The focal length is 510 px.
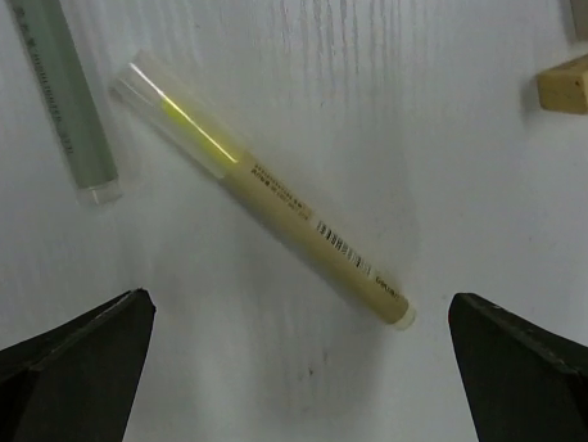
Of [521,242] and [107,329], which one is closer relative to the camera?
[107,329]

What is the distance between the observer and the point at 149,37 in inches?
5.37

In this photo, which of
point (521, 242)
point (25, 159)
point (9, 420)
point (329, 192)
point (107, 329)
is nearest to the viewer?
point (9, 420)

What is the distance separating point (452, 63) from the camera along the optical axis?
0.156 metres

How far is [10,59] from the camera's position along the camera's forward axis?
0.431 feet

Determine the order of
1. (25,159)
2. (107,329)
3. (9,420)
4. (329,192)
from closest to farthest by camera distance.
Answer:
1. (9,420)
2. (107,329)
3. (25,159)
4. (329,192)

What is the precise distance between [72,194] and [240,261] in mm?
53

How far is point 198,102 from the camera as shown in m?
0.144

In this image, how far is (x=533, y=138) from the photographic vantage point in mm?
169

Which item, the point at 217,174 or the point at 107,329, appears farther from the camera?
the point at 217,174

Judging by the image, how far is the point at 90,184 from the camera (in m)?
0.140

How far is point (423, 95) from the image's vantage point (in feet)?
0.515

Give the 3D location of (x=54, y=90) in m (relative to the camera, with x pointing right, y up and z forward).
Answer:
(-0.062, 0.034, 0.131)

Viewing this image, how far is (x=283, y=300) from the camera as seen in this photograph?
16.7cm

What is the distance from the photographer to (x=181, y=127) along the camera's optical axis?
0.471ft

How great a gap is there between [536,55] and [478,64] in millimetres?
20

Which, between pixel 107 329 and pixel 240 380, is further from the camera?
pixel 240 380

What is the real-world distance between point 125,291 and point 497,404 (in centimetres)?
10.9

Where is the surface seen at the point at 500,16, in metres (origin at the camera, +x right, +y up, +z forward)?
(0.063, 0.063, 0.154)

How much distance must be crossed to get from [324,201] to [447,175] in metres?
0.042

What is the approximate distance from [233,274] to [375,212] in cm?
5.0

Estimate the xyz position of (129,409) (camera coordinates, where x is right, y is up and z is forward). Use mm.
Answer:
(-43, -49, 131)

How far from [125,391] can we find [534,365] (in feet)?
0.315
